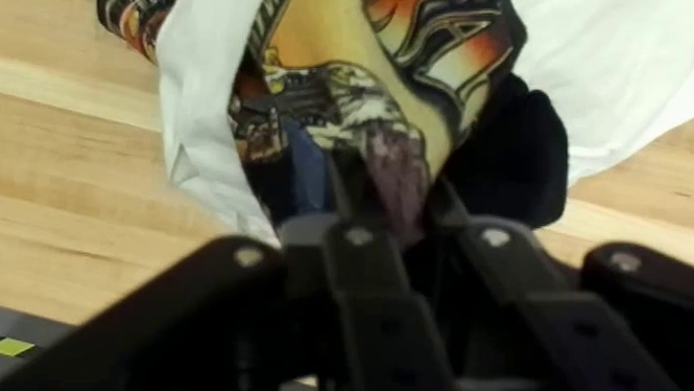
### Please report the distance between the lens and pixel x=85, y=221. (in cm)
54.3cm

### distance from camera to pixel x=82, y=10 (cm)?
48.0cm

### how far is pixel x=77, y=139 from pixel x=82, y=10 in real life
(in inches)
3.6in

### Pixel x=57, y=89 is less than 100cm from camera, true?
yes

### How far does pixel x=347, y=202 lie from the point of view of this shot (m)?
0.149m

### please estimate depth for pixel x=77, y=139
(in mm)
518mm

